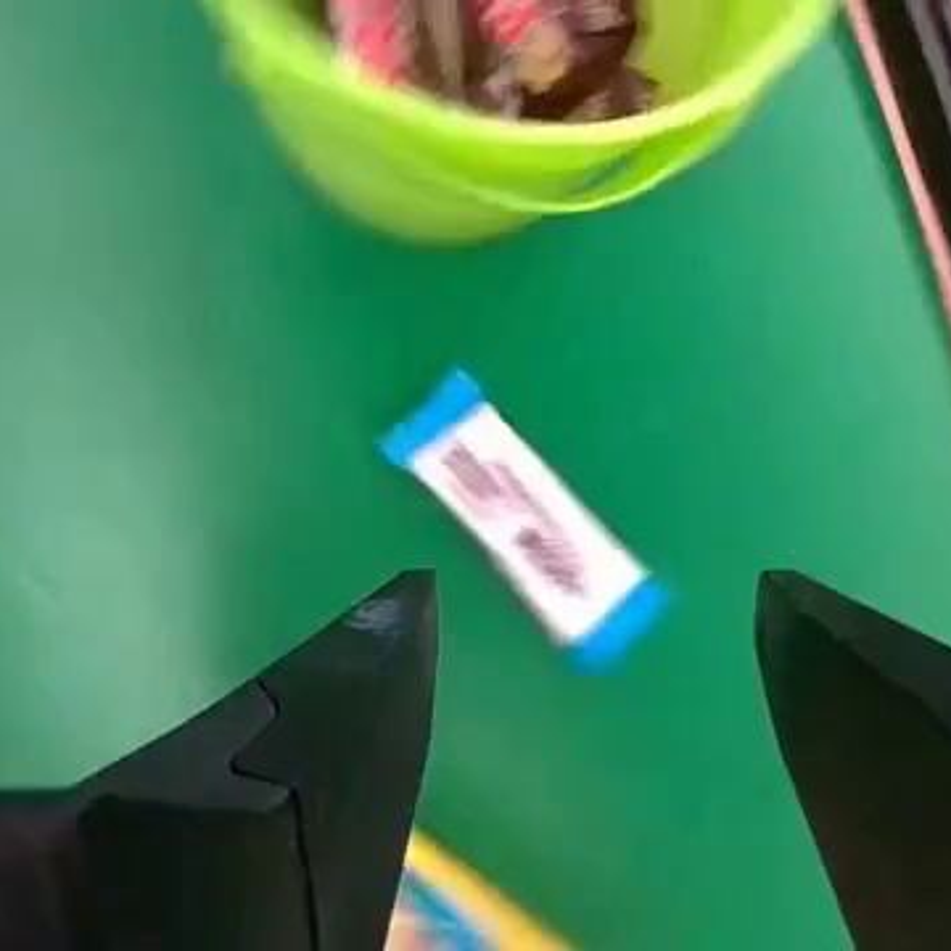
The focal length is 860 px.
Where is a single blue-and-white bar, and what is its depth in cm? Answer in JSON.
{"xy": [521, 519], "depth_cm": 25.3}
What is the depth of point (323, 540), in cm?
25.0
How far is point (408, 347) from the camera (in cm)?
26.0
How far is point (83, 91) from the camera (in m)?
0.244
